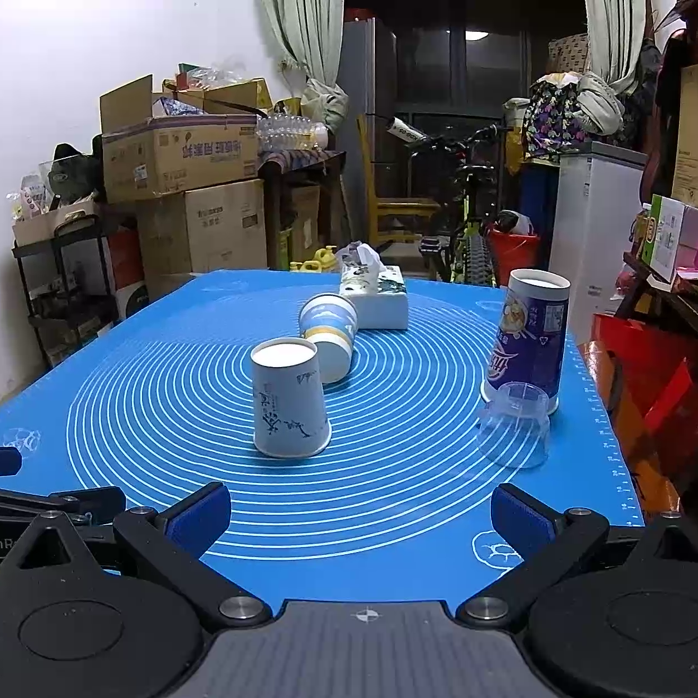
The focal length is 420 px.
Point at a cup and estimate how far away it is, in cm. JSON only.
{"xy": [290, 399], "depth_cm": 29.9}
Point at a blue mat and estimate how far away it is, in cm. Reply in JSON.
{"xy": [425, 502], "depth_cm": 28.0}
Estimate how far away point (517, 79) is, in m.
2.278
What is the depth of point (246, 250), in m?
1.309
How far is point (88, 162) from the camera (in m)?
0.917
